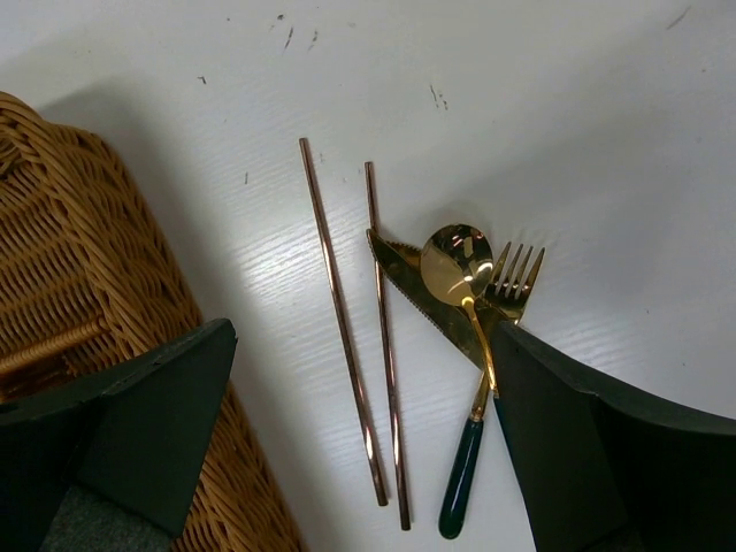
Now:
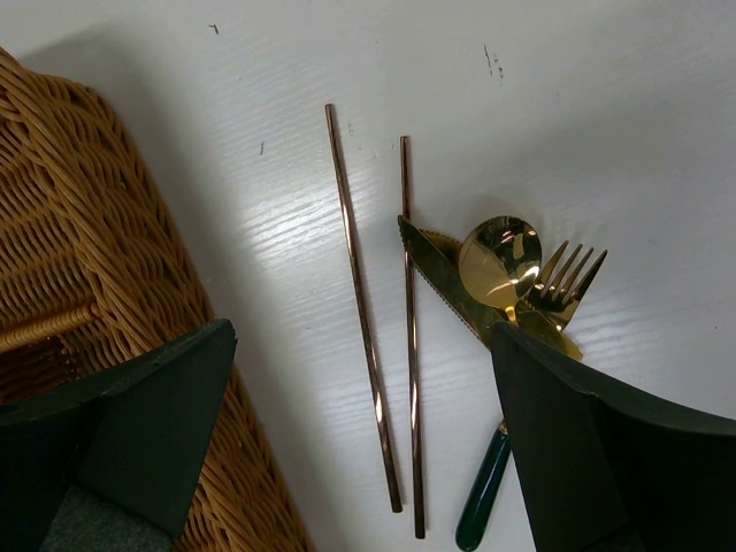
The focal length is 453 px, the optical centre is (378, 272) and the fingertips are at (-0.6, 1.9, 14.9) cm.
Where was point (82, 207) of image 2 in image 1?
[92, 232]
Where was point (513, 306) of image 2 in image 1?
[469, 300]
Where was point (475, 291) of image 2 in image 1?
[437, 291]
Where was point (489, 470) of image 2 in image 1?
[464, 460]
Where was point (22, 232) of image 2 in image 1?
[38, 261]
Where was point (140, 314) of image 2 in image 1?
[143, 325]
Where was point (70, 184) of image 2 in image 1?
[82, 213]
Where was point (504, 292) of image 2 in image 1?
[460, 289]
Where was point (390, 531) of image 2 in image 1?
[377, 526]
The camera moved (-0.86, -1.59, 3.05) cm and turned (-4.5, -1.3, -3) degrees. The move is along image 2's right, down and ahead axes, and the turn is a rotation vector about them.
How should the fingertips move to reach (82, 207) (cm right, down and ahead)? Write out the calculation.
Same point in image 1: (92, 232)
Lens distortion: small
With the camera's turn undone = (92, 232) rotated by (4.5, 1.3, 3) degrees = (106, 182)
Shift in y = 182 - 207 = -25 px
Pixels from centre = 182 - 272 = -90 px
Depth = (focal length * move down - pixels from centre * move ahead) / shift = (453 * (-1.59) - (-90) * 3.05) / (-25) = (-720.27 - (-274.5)) / (-25) = -445.77 / (-25) = 17.8 cm
Right of the camera ~ -11.8 cm
Down from the camera ~ -2.6 cm
Offset = (right, down, depth) - fingertips = (-11.8, -2.6, 17.8) - (-0.6, 1.9, 14.9) = (-11.2, -4.5, 2.9) cm
If I closed now, would that point be between the fingertips? no
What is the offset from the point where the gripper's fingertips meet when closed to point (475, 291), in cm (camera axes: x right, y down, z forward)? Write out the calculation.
Same point in image 1: (437, 291)
Lens distortion: small
With the camera's turn undone = (437, 291) rotated by (4.5, 1.3, 3) degrees = (447, 259)
Shift in y = 259 - 291 = -32 px
Pixels from centre = 259 - 272 = -13 px
Depth = (focal length * move down - pixels from centre * move ahead) / shift = (453 * (-1.59) - (-13) * 3.05) / (-32) = (-720.27 - (-39.65)) / (-32) = -680.62 / (-32) = 21.3 cm
Right of the camera = (x - centre x) * depth / focal length = (475 - 378) * 21.3 / 453 = 4.6 cm
Down from the camera = (y - centre y) * depth / focal length = (291 - 272) * 21.3 / 453 = 0.9 cm
Offset = (right, down, depth) - fingertips = (4.6, 0.9, 21.3) - (-0.6, 1.9, 14.9) = (5.2, -1.0, 6.4) cm
If I closed now, would that point be between the fingertips? no
